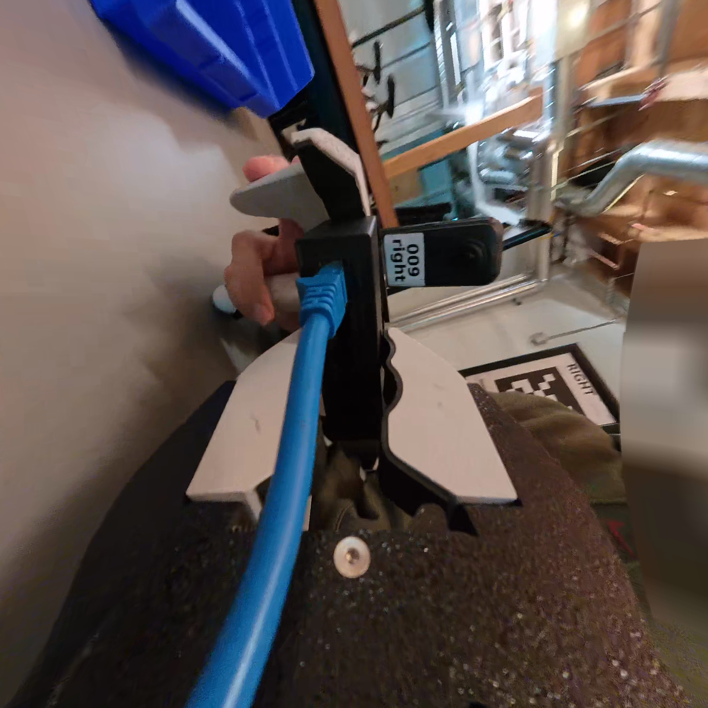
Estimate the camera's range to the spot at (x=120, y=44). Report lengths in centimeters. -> Roughly 19.6cm.
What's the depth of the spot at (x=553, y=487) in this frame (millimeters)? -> Roughly 64mm.
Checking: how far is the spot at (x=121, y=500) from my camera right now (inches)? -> Roughly 2.4in.
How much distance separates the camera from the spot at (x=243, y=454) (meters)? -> Roughly 0.070m.
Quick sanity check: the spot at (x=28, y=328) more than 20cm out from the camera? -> No.
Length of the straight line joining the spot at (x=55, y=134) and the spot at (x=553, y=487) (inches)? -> Roughly 9.2in.
